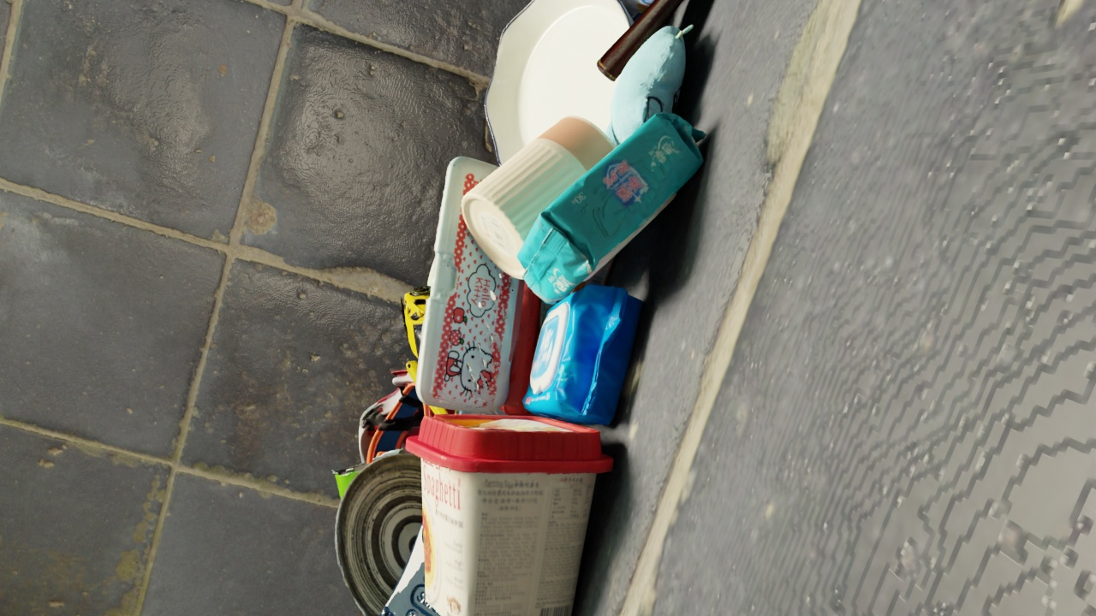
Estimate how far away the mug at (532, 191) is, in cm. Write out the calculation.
Edge pixels: (586, 119), (489, 257)
Physical size ≈ 13.0 cm
Size in the image = √((586 − 489)² + (257 − 119)²) = 169 px
Focal length ≈ 790 px
Distance from the camera = focal length × physical size ÷ size in the image = 790 × 13.0 ÷ 169 = 60.8 cm
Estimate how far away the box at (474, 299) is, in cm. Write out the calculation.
Edge pixels: (494, 166), (456, 411)
Physical size ≈ 20.7 cm
Size in the image = √((494 − 456)² + (411 − 166)²) = 248 px
Distance from the camera = focal length × physical size ÷ size in the image = 790 × 20.7 ÷ 248 = 65.9 cm
